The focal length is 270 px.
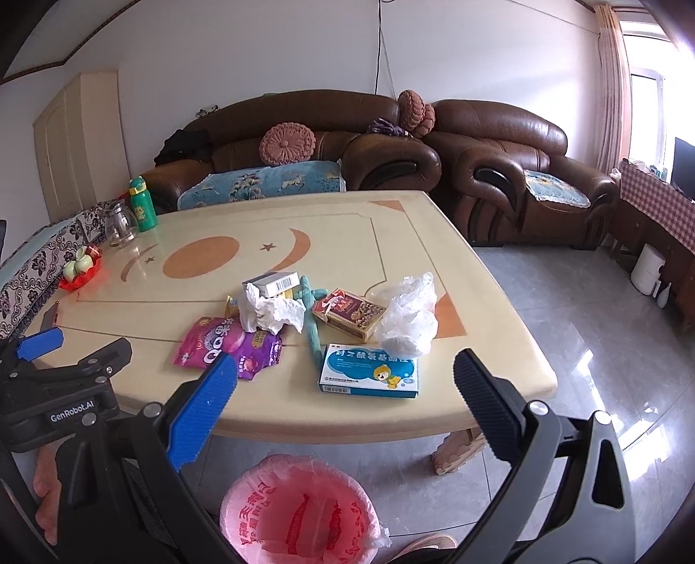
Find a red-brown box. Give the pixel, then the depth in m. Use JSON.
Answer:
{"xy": [349, 313], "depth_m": 0.376}

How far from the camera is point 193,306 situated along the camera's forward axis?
42.9 cm

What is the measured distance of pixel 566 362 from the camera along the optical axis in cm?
75.6

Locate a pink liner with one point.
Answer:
[300,511]

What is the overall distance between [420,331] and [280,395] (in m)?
0.182

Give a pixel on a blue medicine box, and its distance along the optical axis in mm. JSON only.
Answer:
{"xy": [369, 370], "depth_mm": 294}

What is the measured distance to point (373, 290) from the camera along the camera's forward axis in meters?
0.450

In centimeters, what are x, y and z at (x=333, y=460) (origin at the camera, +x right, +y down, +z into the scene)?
(-3.8, 48.8, 59.8)

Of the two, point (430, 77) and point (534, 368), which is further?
point (430, 77)

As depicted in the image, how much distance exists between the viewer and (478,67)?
143.5 cm

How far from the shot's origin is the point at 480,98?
1.588 m

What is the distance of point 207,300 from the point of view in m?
0.441

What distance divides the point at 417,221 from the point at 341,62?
67.03 inches

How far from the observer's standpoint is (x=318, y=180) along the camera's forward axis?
1.230m

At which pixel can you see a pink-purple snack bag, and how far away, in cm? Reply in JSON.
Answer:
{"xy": [226, 342], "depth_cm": 33.1}

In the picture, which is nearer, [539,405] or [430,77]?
[539,405]

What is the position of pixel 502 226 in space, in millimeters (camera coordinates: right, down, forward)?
(903, -310, 1358)

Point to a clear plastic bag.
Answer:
(408, 314)

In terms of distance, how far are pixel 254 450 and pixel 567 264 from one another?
75.04 inches

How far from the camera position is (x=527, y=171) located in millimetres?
1414

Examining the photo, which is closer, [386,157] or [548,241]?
[386,157]

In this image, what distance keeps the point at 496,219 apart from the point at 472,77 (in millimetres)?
1282
